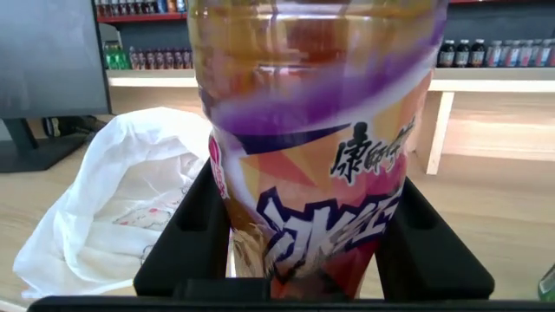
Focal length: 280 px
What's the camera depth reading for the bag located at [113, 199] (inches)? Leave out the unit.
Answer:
18.9
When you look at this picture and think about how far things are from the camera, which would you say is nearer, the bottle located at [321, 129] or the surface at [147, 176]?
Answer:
bottle located at [321, 129]
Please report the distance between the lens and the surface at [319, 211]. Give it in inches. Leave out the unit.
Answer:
2.9
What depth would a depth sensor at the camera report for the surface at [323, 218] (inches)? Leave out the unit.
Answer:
2.9
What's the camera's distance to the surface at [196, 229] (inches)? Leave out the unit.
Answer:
3.3
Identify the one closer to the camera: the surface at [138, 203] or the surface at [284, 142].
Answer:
surface at [284, 142]
